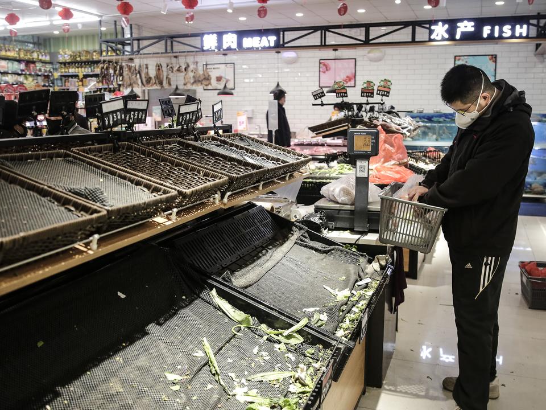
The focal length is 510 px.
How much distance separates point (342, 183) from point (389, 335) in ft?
3.74

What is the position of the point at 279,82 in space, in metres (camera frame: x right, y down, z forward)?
(0.16, -3.07, 12.81)

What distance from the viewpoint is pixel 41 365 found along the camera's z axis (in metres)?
1.46

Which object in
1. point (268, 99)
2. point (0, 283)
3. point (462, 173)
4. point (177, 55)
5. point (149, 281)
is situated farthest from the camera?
point (268, 99)

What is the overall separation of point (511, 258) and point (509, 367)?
9.79ft

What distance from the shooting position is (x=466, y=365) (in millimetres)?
2930

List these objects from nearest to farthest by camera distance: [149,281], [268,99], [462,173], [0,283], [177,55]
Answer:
[0,283], [149,281], [462,173], [177,55], [268,99]

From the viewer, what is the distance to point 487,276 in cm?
280

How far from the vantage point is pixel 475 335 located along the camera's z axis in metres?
2.87

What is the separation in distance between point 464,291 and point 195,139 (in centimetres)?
175

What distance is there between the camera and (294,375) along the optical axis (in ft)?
6.09

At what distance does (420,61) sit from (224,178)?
10.4 meters

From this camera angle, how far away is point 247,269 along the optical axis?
8.43 feet

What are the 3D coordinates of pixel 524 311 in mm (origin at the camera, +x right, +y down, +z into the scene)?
(2335, 988, 4837)

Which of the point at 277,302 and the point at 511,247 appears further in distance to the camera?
the point at 511,247

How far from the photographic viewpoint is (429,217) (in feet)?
9.22

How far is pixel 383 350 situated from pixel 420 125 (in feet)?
19.5

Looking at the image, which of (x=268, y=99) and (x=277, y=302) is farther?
(x=268, y=99)

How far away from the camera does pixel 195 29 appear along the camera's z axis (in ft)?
41.0

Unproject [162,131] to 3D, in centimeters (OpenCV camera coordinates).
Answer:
(-61, -41, 281)

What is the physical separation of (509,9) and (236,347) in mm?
10245

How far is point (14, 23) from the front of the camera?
8335mm

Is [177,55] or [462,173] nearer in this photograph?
[462,173]
